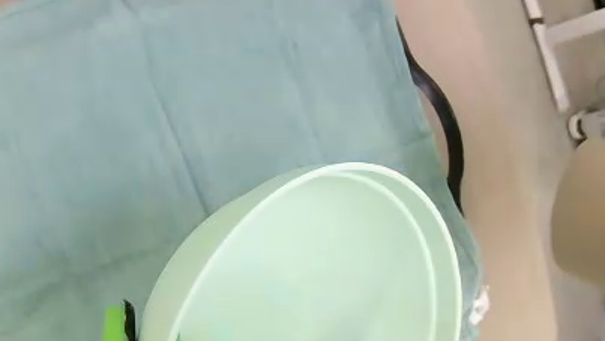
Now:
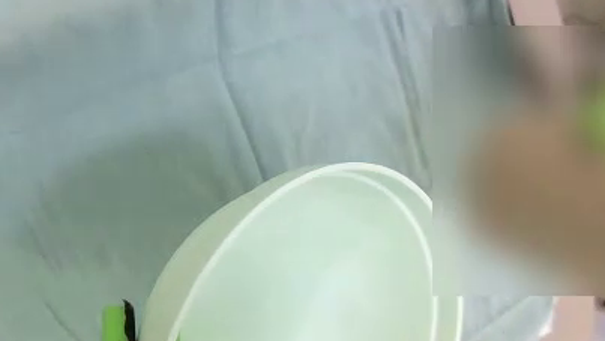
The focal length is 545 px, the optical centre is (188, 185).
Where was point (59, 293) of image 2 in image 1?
[34, 222]
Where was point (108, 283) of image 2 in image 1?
[67, 218]
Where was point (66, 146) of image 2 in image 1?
[46, 129]
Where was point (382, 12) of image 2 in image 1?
[280, 44]
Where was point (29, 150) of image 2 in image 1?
[22, 130]
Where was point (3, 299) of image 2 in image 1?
out of view
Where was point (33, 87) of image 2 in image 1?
[27, 92]
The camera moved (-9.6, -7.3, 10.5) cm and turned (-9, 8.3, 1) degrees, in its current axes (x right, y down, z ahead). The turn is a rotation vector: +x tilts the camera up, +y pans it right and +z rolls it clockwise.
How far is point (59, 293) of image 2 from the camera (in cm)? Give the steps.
Same point in image 1: (34, 222)
Lens distortion: small
With the camera's turn undone = (34, 222) rotated by (9, -8.3, -1) degrees = (-56, 139)
Shift in y = 139 - 293 = -154 px
Pixels from centre = 139 - 185 = -46 px
Depth = (focal length * move down - pixels from centre * move ahead) / shift = (545 * (-7.3) - (-46) * 10.5) / (-154) = (-3978.5 - (-483)) / (-154) = -3495.5 / (-154) = 22.7 cm
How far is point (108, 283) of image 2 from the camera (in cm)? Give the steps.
Same point in image 1: (67, 218)
Lens distortion: small
With the camera's turn undone = (67, 218) rotated by (9, -8.3, -1) degrees = (-20, 135)
Shift in y = 135 - 283 = -148 px
Pixels from centre = 135 - 185 = -50 px
Depth = (focal length * move down - pixels from centre * move ahead) / shift = (545 * (-7.3) - (-50) * 10.5) / (-148) = (-3978.5 - (-525)) / (-148) = -3453.5 / (-148) = 23.3 cm
